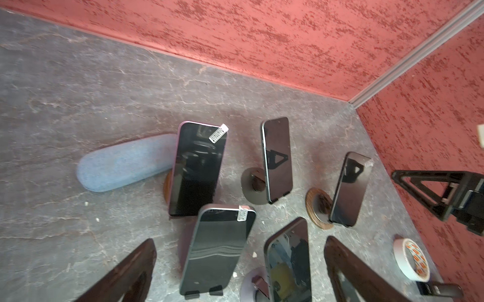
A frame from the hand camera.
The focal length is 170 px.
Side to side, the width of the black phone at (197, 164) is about 7.0 centimeters.
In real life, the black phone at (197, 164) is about 14.4 centimeters long.
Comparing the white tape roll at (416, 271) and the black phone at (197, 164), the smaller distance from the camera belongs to the black phone.
